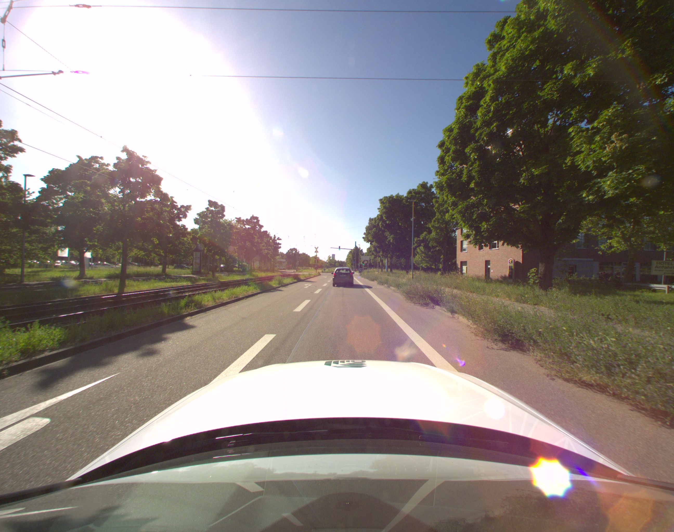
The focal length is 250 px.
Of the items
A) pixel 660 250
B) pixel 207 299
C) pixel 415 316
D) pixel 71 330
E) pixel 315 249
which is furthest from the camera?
pixel 315 249

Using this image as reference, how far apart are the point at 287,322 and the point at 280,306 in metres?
2.84

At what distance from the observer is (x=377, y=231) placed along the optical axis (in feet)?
116

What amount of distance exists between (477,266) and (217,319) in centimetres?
4307

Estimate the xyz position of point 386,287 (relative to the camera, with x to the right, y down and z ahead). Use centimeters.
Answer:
(319, 165, 1807)

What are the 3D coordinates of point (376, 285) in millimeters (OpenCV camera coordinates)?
(2896, 1692, 20687)

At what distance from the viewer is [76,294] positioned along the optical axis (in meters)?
12.4

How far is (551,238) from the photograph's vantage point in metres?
10.8

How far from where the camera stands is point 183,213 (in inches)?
1595

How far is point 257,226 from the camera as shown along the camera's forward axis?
39602 mm

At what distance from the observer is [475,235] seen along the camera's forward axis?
446 inches

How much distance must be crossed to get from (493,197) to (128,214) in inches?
848

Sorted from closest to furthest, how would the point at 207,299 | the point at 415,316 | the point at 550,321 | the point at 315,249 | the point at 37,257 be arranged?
the point at 550,321, the point at 415,316, the point at 207,299, the point at 37,257, the point at 315,249

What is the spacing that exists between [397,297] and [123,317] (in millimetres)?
9998

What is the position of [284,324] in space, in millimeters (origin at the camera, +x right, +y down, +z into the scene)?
(-1524, 1577, 6734)

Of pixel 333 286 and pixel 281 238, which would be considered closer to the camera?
pixel 333 286

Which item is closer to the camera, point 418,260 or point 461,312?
point 461,312

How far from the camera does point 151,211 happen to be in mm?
17264

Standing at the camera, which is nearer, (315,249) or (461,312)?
(461,312)

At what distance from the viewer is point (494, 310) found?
533cm

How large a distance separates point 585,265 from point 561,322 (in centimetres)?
4080

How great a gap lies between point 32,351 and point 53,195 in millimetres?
30223

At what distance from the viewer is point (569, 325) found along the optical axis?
4.06 m
